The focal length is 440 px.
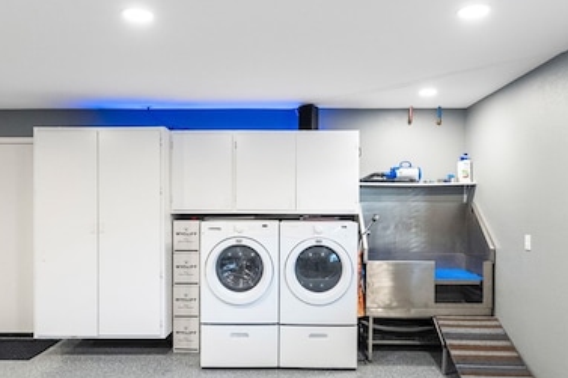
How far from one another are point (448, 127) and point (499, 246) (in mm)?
1433

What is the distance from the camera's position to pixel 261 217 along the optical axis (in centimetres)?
436

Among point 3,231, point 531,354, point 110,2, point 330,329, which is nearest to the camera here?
point 110,2

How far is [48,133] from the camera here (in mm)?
3993

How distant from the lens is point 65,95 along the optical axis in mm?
4061

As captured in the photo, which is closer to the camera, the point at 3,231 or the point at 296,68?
the point at 296,68

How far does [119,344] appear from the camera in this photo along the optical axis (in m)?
4.39

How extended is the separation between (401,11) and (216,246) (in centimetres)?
237

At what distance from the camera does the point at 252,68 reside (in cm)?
327

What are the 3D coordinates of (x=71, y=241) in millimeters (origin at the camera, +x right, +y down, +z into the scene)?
(-1890, 475, 3948)

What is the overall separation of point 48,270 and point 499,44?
156 inches

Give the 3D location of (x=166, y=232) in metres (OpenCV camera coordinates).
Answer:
(-1.07, 0.40, 4.03)

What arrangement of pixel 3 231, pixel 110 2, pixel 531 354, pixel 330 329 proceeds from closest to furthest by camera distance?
1. pixel 110 2
2. pixel 531 354
3. pixel 330 329
4. pixel 3 231

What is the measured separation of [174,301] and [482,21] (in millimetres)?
3338

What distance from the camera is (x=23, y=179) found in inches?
182

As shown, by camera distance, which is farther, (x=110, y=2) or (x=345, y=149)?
(x=345, y=149)

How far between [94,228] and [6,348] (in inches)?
61.2

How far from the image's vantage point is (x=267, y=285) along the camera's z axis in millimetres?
3780

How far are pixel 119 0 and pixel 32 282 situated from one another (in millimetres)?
3534

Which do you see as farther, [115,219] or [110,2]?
[115,219]

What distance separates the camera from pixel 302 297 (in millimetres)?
3735

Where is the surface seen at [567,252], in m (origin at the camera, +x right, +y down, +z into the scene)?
(1.78, 0.40, 2.77)

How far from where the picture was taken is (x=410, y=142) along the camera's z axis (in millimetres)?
4639
